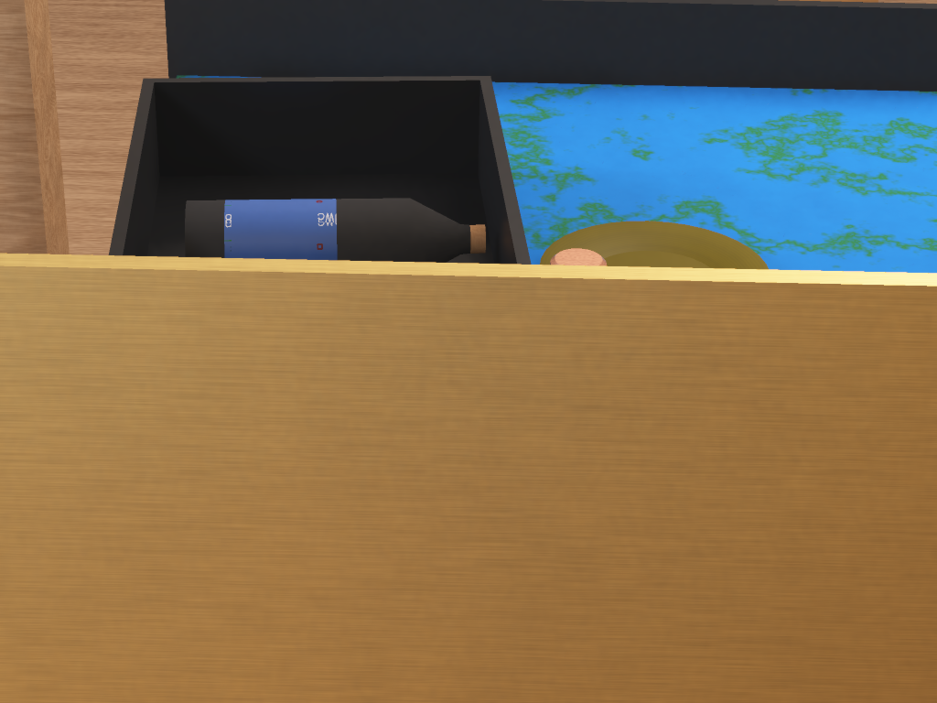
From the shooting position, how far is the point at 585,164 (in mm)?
2419

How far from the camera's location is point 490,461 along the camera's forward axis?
57.86 inches

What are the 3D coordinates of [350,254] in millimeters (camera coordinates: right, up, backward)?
(-122, 100, -2074)

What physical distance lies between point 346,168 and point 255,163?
0.106m

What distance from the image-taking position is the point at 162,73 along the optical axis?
4682 mm

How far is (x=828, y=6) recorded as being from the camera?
259.4 cm

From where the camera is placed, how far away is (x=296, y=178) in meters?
2.357

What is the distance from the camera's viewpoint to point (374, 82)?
2318 millimetres

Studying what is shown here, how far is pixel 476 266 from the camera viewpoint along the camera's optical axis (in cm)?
140.9

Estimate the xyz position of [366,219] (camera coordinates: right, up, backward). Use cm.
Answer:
(-10.5, 13.6, -207.7)

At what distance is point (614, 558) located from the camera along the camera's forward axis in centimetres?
151.0

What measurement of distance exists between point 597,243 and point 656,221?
112 mm

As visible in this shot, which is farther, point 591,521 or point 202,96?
point 202,96

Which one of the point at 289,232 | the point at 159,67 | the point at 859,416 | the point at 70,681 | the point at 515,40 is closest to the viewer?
the point at 859,416

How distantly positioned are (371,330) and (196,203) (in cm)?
71.3

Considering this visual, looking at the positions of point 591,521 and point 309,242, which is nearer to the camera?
point 591,521

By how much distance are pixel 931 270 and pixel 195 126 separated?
2.782 ft
